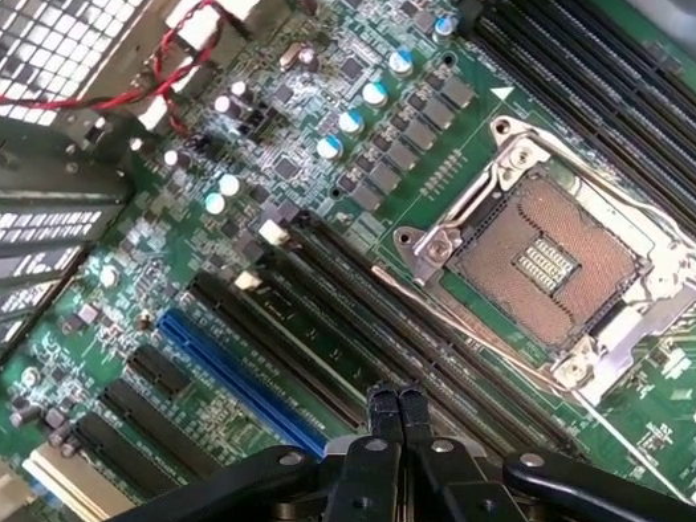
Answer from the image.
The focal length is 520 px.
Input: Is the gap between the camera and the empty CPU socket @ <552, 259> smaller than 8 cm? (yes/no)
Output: no
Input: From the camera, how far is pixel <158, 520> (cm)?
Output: Maybe 8.2 cm.
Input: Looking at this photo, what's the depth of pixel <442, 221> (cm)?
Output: Roughly 19.9 cm.
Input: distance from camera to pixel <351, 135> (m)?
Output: Looks like 0.202 m.
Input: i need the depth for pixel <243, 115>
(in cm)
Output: 20.6 cm.
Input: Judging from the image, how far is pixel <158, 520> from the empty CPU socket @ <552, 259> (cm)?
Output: The distance is about 16.4 cm.
